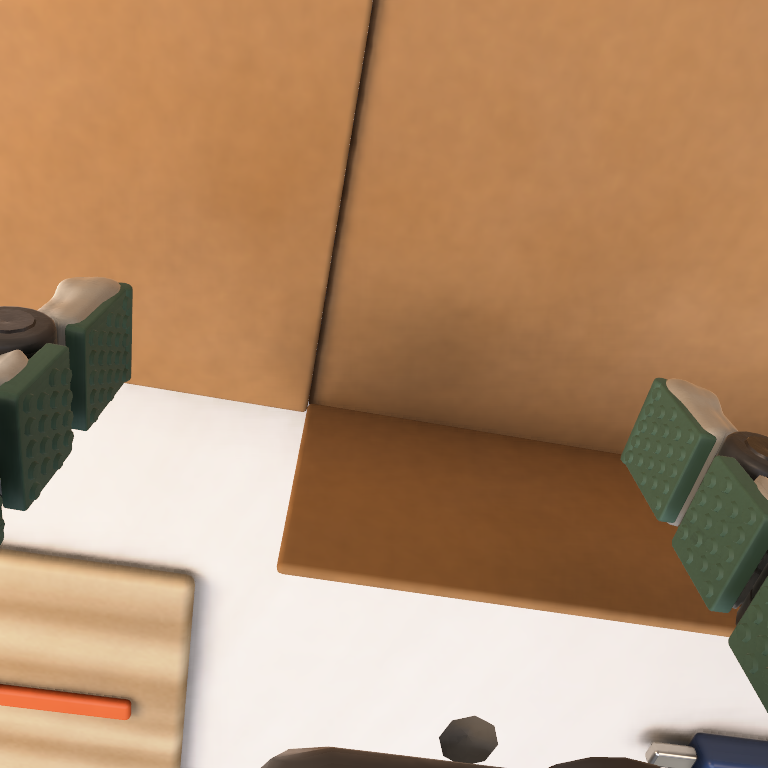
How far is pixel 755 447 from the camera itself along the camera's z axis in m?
0.13

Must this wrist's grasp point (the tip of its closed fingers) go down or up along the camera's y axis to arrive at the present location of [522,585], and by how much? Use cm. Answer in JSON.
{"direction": "down", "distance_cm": 4.7}

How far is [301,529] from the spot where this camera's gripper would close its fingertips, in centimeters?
4.1

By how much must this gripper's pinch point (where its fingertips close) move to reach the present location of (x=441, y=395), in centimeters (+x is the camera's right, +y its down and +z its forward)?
(1.5, 0.5, 5.6)

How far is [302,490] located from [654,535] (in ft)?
0.31

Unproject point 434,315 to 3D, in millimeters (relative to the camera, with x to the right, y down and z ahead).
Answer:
(14, -19, 193)

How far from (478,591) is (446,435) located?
62 mm

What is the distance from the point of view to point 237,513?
9.30 inches

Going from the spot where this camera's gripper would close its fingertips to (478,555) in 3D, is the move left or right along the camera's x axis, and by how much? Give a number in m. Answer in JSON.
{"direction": "right", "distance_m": 0.020}

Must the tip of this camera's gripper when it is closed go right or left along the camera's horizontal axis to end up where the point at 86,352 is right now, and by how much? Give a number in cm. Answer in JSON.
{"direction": "left", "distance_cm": 5.5}

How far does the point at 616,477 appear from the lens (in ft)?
0.66

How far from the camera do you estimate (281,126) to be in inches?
6.53

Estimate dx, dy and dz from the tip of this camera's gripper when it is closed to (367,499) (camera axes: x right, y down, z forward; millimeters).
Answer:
(-6, 30, 21)

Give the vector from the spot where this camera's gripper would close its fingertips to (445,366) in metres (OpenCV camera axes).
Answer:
(0.016, -0.004, 0.051)

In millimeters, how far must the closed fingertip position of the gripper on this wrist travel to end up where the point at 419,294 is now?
47

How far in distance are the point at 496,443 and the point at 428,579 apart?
6.6 centimetres

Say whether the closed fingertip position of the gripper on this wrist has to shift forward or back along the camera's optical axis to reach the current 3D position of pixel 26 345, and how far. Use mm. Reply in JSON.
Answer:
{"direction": "back", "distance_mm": 38}

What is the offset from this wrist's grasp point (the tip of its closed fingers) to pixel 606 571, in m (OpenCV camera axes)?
(0.052, 0.046, 0.014)

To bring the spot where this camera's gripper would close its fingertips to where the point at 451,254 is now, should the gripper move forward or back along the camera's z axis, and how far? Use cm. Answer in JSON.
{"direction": "forward", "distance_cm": 3.5}

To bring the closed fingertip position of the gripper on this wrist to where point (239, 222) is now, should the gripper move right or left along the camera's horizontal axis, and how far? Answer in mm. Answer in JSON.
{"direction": "left", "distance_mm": 40}
